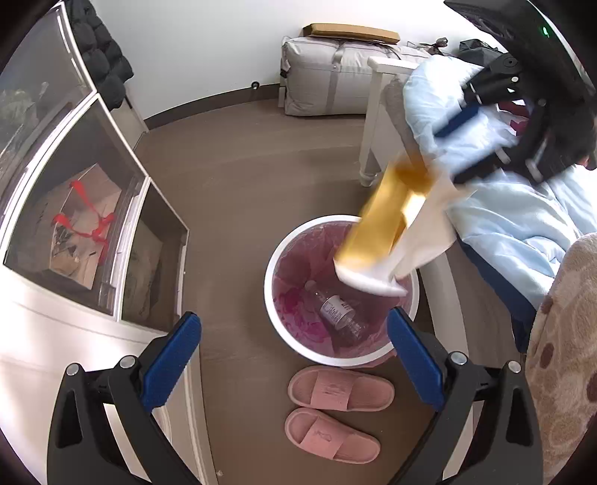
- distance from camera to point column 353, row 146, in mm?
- roughly 874 mm
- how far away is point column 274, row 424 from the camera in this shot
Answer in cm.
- roughly 47.6 cm
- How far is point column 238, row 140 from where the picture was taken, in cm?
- roughly 93.8 cm
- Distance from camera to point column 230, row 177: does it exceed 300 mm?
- yep
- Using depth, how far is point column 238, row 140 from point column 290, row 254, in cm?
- roughly 76.5 cm
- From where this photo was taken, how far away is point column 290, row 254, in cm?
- roughly 41.9 cm
